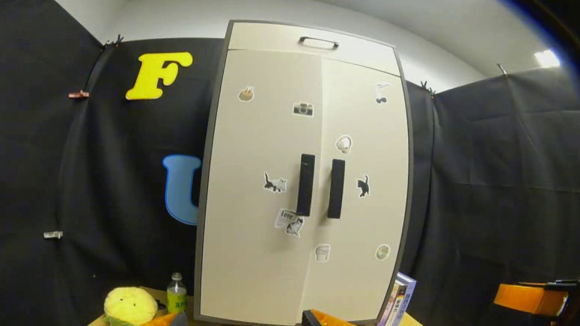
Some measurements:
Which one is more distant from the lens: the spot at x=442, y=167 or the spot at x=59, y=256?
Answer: the spot at x=442, y=167
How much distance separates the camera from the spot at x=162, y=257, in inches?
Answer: 31 inches
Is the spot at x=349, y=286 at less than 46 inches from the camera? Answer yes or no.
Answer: yes
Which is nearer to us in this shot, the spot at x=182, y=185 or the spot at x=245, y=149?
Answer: the spot at x=245, y=149
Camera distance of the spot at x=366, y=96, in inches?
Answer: 22 inches
